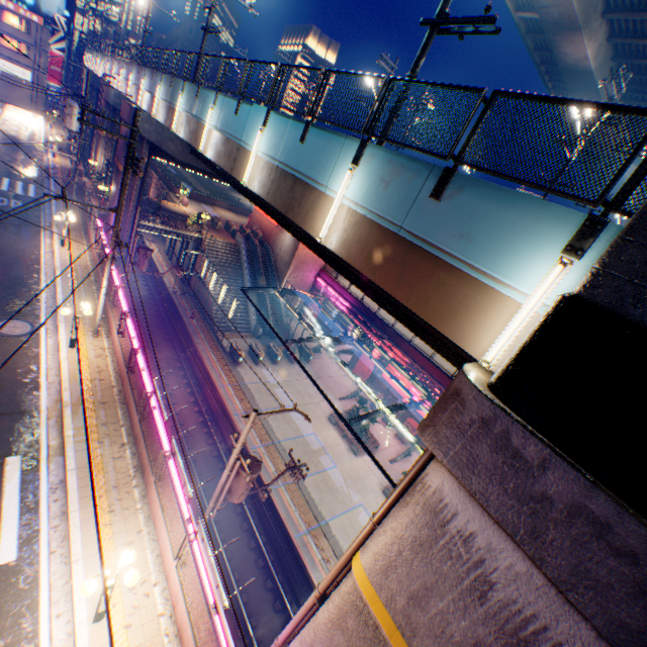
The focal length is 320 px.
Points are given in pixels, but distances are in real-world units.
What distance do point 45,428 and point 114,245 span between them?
288 inches

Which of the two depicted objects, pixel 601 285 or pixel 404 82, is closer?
pixel 601 285

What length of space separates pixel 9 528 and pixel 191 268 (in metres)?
30.5

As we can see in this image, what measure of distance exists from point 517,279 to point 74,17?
4082 inches

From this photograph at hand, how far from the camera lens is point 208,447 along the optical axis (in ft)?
70.4

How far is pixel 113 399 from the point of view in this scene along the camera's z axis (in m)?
12.8

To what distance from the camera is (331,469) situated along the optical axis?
2266 centimetres

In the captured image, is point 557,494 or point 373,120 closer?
point 557,494

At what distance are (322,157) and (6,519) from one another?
1271 centimetres

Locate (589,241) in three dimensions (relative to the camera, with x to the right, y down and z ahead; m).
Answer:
(3.59, -1.11, 4.36)

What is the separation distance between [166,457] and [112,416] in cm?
455

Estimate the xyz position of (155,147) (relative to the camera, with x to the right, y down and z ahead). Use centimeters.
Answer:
(-1318, -1381, 2533)

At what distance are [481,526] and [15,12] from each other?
77.8m

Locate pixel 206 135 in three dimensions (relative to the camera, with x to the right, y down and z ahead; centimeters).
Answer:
(-517, -831, 1433)

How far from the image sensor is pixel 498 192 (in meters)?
5.27

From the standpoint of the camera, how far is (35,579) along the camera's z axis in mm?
7855

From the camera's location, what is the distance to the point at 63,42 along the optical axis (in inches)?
2014

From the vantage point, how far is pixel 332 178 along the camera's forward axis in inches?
323

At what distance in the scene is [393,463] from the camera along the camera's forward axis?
2603 cm

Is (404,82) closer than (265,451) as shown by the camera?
Yes

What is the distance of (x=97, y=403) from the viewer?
12359 mm

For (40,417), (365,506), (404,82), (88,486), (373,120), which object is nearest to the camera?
(404,82)

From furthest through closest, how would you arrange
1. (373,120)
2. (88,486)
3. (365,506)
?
(365,506)
(88,486)
(373,120)
